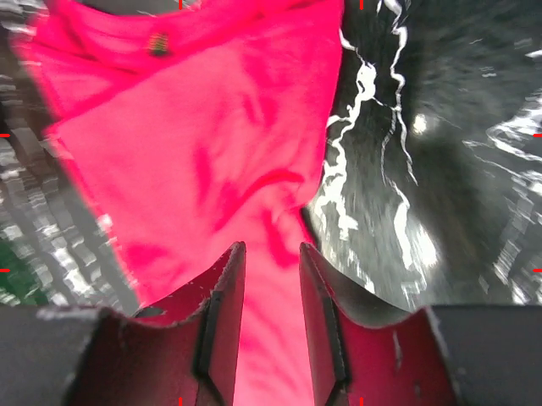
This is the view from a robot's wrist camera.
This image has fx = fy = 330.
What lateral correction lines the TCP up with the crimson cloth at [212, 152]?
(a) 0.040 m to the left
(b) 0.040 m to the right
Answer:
(a)
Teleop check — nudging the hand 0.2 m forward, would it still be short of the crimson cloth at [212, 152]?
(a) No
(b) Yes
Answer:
(a)
